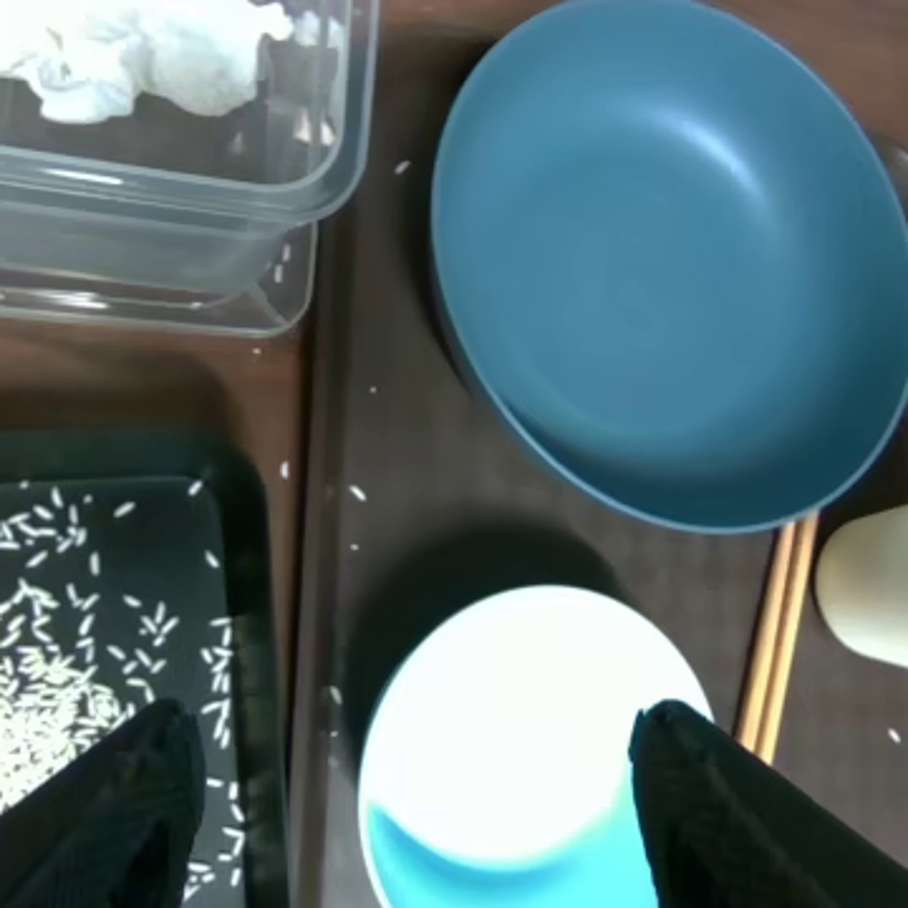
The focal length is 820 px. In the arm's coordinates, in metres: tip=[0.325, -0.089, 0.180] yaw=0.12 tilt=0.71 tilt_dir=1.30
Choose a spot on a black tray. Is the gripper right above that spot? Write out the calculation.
Black tray: pixel (182, 546)
Spot straight below the gripper: (234, 660)
Gap right in the image ≈ -0.019 m
Gap up in the image ≈ 0.037 m
Image right, in the arm's axes = (cos(yaw), sin(yaw)) = (cos(0.12), sin(0.12)) = (0.993, 0.120)
Image up, in the arm's axes = (-sin(yaw), cos(yaw)) = (-0.120, 0.993)
Move = gap right × image right + gap up × image up = -0.019 × (0.993, 0.120) + 0.037 × (-0.120, 0.993) = (-0.023, 0.034) m
Goal = tip + move = (0.325, -0.089) + (-0.023, 0.034) = (0.302, -0.055) m
Length of the move = √((-0.023)² + 0.034²) = 0.041 m
Lined up (within 0.02 m)? 0.041 ≥ 0.02, so no
